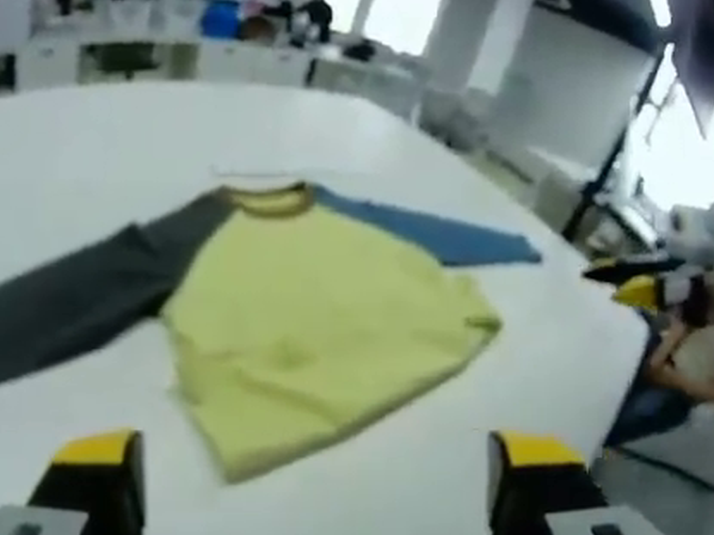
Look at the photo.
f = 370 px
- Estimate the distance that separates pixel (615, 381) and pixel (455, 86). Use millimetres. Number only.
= 4261
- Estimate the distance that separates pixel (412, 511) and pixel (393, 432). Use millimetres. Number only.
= 68
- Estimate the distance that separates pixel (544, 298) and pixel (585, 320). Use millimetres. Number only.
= 100
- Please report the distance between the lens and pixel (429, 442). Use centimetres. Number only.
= 27.1
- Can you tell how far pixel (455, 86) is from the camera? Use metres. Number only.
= 3.914
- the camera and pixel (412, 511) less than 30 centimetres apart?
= yep
